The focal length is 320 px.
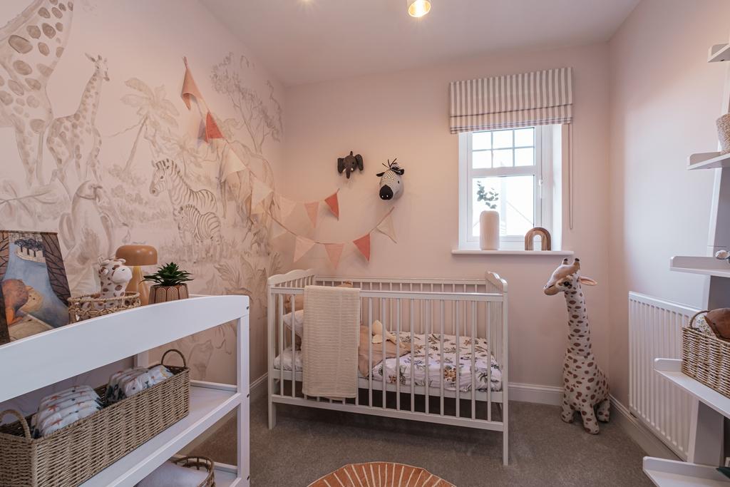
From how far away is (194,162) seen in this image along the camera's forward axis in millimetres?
1707

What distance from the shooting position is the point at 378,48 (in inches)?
84.7

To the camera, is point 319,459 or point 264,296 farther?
point 264,296

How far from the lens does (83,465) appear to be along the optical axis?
0.76 metres

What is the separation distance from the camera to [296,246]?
7.22 feet

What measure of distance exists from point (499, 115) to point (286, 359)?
6.97ft

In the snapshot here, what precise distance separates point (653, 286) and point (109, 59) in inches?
106

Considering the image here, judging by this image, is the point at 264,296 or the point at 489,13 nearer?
the point at 489,13

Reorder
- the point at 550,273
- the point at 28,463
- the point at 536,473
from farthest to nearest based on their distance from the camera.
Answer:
the point at 550,273
the point at 536,473
the point at 28,463

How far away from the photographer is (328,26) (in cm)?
193

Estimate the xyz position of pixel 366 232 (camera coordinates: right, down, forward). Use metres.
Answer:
(0.01, -0.08, 2.50)

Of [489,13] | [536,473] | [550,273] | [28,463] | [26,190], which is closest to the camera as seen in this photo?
[28,463]

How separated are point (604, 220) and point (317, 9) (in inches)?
86.2

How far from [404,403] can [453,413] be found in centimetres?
32

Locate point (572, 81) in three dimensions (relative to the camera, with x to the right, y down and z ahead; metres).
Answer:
(1.39, -1.08, 2.14)

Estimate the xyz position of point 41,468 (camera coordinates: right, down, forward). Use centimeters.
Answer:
(-68, 48, 68)

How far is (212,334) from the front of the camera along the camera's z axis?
6.05 ft

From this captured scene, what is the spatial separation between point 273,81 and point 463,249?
1943 millimetres

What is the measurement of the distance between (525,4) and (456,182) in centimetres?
106

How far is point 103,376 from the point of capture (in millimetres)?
1238

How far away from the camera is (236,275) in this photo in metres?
2.02

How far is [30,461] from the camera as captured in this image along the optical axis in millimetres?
666

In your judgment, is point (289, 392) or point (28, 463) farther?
point (289, 392)
